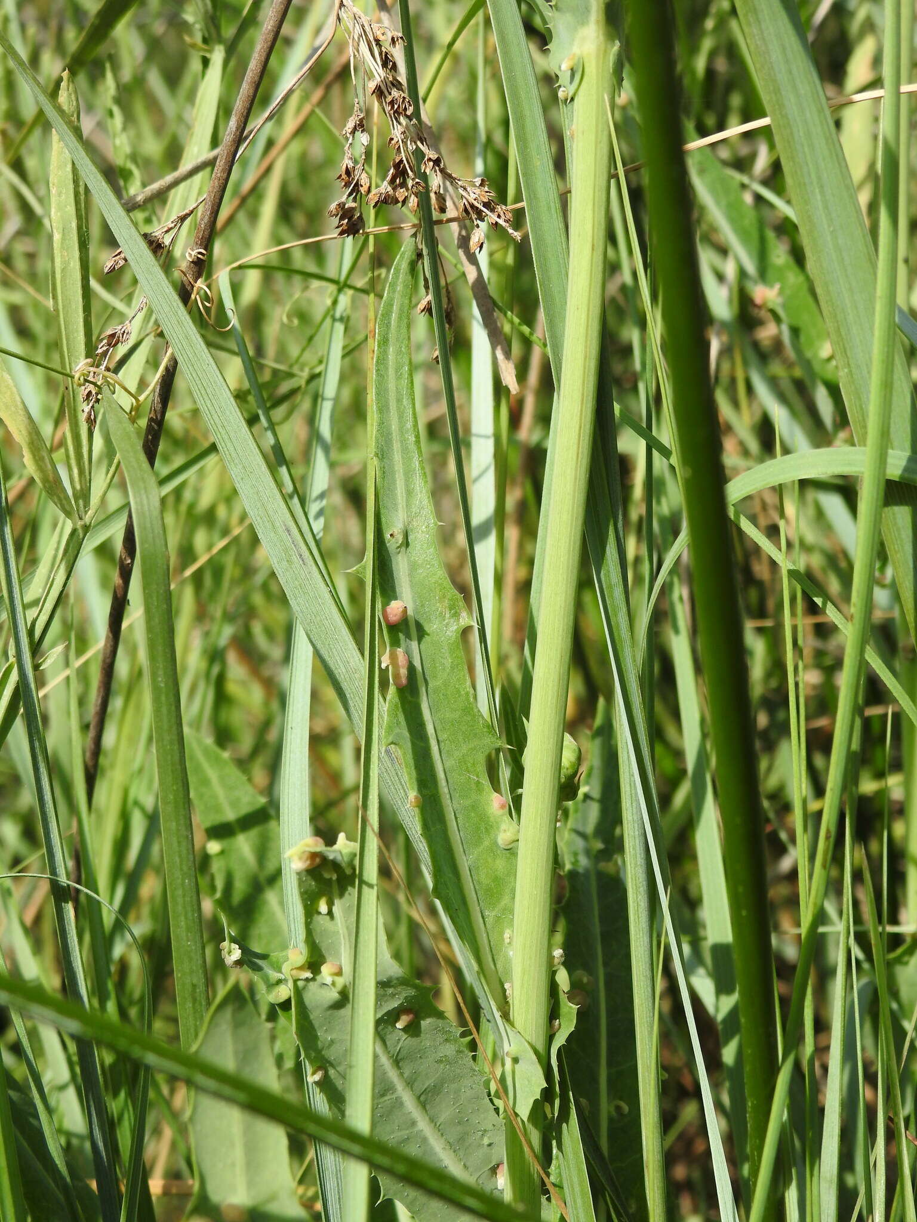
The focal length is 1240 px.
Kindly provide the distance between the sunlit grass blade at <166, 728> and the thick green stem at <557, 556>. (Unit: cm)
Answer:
Roughly 8.2 cm.
